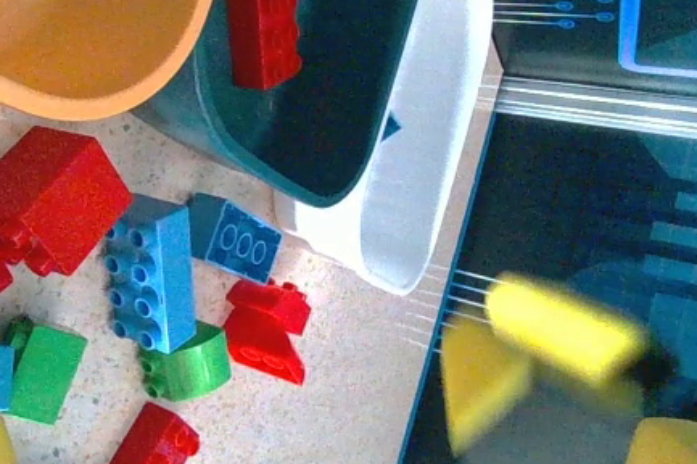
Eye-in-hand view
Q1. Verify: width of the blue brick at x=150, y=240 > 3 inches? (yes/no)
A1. no

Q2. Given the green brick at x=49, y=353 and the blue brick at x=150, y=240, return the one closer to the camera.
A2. the green brick

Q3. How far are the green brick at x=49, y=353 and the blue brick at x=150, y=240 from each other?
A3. 2.3 inches

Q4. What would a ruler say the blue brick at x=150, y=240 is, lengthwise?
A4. 2.5 inches

